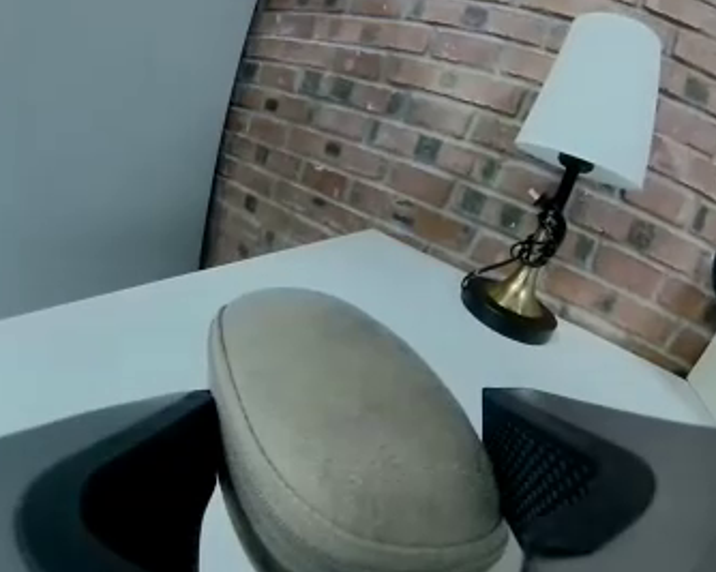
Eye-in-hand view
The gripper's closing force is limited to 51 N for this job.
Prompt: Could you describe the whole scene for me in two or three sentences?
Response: The view looks across a white tabletop toward a reddish-brown brick wall, with a plain grey surface on the left. A lamp with a white shade, a brass-coloured and black base and a dark cord around its stem stands on the table. In front, two dark gripper fingers are on either side of a rounded, tan object with a seam along its edge.

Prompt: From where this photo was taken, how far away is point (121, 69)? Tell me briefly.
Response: About 0.376 meters.

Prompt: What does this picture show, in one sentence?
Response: A gripper holds a rounded, tan padded object above a white table, with a lamp standing near a brick wall behind it.

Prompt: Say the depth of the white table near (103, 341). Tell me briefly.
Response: About 0.184 meters.

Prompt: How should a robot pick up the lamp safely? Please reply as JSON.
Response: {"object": "lamp", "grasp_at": "the narrow stem or the base", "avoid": "squeezing the shade or snagging the cord wrapped around the stem", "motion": "lift slowly and keep it upright"}

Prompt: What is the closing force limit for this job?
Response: The closing force limit is 51 N.

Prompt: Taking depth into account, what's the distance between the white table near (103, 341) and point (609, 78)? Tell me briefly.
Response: The distance is about 0.494 meters.

